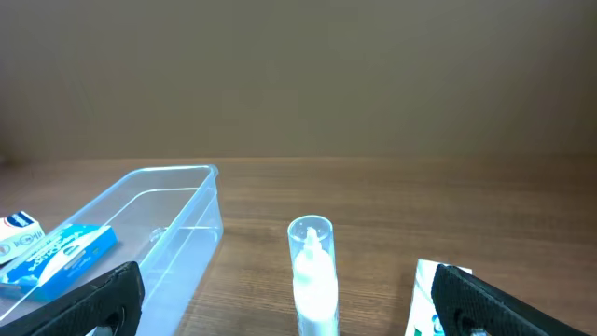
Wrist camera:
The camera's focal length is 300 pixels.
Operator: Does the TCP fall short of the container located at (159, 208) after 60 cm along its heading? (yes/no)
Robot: no
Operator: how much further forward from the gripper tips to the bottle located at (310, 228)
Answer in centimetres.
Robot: 8.9 cm
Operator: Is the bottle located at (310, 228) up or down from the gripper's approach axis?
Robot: down
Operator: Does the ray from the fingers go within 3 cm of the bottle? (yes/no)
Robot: no
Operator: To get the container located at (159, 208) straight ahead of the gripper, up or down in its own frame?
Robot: down
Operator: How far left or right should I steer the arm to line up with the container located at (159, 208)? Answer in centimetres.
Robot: 19.7 cm to the left
